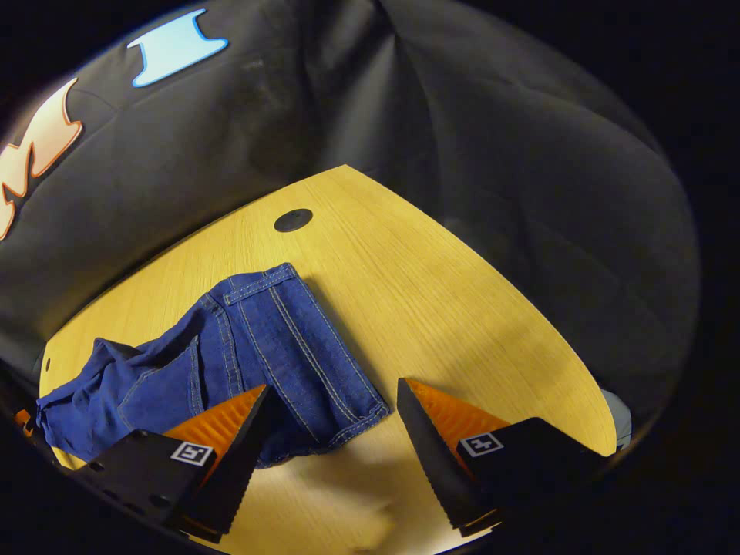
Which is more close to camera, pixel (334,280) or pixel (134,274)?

Pixel (334,280).

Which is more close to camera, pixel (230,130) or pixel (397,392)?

Pixel (397,392).

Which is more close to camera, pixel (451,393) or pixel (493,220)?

Pixel (451,393).

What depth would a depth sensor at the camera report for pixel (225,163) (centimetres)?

30.7 cm.

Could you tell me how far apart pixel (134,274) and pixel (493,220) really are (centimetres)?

73.2 cm.

